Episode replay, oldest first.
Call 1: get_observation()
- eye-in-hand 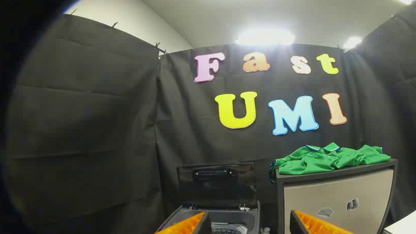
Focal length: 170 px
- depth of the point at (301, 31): 210 cm
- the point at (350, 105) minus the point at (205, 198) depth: 35 cm
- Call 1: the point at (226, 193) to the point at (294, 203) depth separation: 31 cm
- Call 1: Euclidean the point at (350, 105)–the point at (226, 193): 126 cm
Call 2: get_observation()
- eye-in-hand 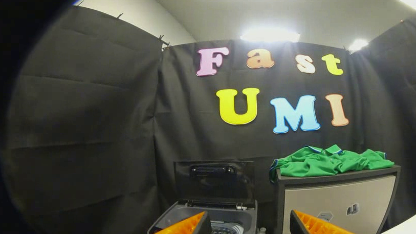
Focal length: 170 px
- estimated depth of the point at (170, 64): 131 cm
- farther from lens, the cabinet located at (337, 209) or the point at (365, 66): the point at (365, 66)
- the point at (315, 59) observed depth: 121 cm
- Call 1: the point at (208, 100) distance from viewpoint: 131 cm
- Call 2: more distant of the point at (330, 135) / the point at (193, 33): the point at (193, 33)
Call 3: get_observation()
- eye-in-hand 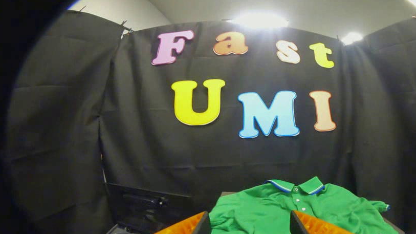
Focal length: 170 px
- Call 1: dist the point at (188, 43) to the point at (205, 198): 277 cm
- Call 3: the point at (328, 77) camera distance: 92 cm
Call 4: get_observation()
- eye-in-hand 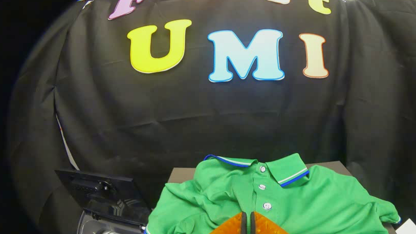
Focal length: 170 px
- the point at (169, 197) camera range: 25 cm
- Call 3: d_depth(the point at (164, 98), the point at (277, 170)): 16 cm
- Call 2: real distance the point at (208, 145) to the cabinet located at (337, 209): 97 cm
